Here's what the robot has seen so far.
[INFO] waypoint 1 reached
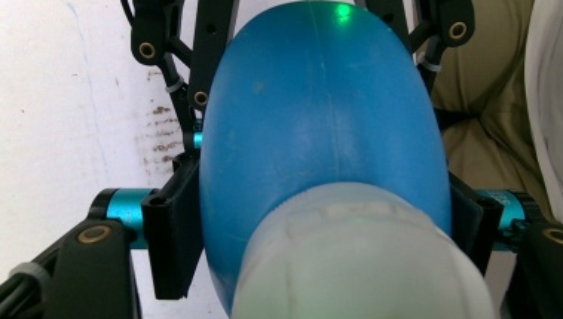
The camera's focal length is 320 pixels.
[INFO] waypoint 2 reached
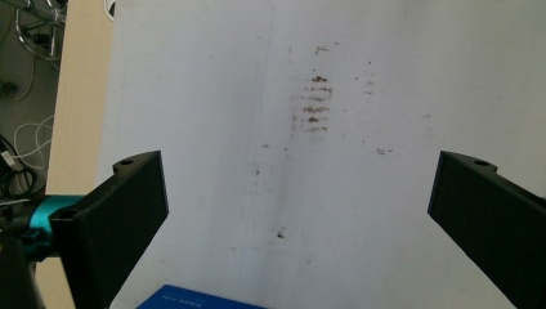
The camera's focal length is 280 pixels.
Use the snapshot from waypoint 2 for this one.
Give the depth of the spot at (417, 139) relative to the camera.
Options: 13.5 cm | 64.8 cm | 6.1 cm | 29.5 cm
29.5 cm
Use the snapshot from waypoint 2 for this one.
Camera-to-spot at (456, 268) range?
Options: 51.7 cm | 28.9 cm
28.9 cm
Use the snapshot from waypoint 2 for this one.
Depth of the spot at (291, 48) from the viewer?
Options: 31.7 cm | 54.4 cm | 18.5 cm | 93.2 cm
31.7 cm
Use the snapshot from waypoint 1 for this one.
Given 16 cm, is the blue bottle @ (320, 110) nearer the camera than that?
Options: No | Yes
Yes
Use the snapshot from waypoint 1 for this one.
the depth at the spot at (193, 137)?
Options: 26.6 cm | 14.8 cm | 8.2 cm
14.8 cm
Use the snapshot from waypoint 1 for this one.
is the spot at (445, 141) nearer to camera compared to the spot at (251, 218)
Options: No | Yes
No
